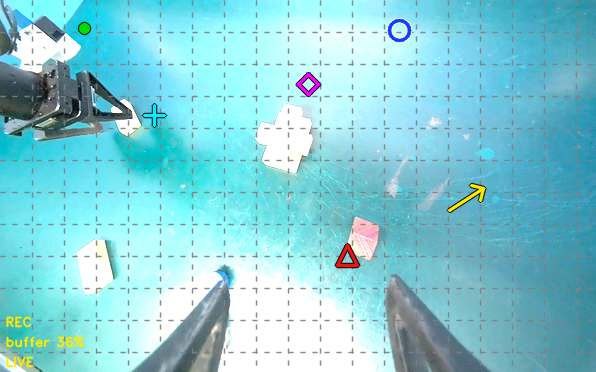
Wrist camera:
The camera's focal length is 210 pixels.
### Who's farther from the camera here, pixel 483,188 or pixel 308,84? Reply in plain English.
My answer is pixel 308,84.

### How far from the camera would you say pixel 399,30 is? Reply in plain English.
About 340 mm.

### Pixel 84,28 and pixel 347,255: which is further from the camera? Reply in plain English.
Pixel 84,28 is farther.

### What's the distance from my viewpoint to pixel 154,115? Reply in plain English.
About 371 mm.

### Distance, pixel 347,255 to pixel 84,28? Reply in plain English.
It's about 746 mm.

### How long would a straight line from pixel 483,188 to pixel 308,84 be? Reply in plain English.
About 270 mm.

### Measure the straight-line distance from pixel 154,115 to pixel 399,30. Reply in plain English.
Straight line: 439 mm.

